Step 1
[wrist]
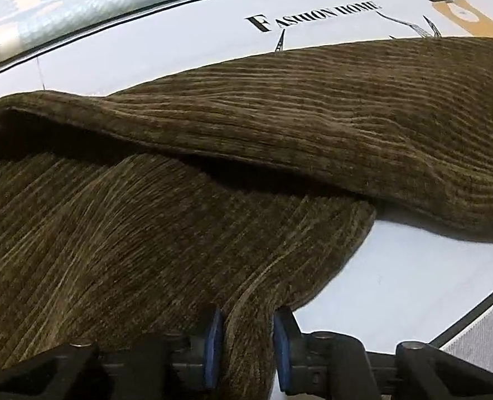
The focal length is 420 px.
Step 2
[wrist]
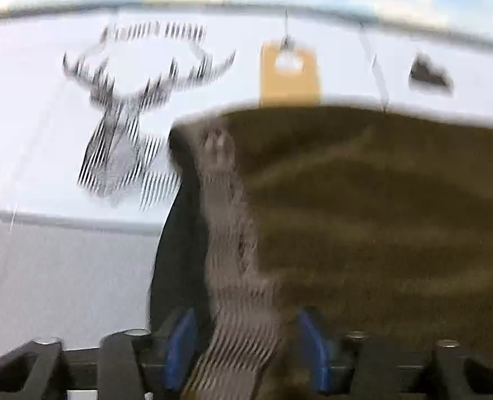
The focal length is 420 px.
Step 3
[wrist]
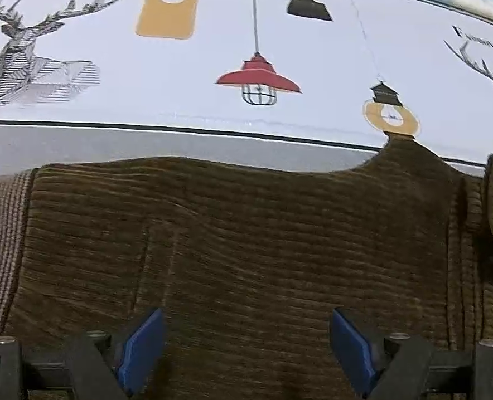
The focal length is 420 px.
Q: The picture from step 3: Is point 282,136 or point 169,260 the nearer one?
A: Point 169,260 is nearer the lens.
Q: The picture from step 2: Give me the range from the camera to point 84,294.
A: 25.6 cm or so.
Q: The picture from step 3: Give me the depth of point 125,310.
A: 21.3 cm or so.
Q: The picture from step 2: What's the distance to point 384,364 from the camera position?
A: 8.4 cm, roughly.
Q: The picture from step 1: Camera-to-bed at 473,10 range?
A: Approximately 32.3 cm.
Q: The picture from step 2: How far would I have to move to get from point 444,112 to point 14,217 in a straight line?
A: 41.6 cm
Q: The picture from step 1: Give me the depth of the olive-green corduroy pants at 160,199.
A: It's 14.4 cm away.
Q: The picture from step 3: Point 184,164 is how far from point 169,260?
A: approx 6.5 cm
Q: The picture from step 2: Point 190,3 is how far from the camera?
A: I'd say 48.3 cm.
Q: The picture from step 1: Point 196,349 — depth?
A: 10.3 cm or so.
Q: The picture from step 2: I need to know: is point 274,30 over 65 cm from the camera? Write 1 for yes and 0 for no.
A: 0
